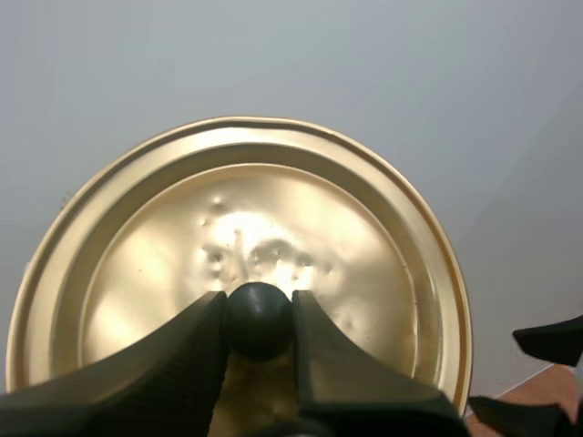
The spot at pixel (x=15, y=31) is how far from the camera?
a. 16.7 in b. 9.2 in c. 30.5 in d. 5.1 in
b
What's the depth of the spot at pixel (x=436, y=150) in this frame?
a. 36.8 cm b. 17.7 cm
a
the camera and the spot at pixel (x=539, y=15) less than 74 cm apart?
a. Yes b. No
a
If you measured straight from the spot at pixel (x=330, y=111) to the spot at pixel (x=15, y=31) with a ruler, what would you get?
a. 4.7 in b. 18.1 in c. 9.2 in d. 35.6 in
c
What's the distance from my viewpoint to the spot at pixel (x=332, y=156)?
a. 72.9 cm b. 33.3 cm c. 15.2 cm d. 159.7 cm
c
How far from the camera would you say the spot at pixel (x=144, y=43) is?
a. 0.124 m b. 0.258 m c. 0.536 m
b
